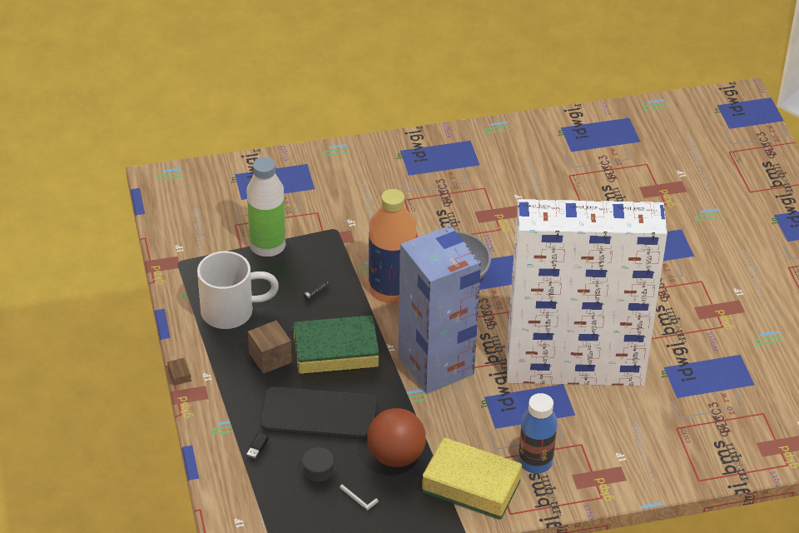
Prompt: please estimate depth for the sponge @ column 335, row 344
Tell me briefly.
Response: The depth is 2.68 m.

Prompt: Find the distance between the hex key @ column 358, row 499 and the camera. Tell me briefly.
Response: Its depth is about 2.53 m.

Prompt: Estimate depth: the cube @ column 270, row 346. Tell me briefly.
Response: Maybe 2.66 m.

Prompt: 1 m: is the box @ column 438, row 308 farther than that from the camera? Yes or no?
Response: yes

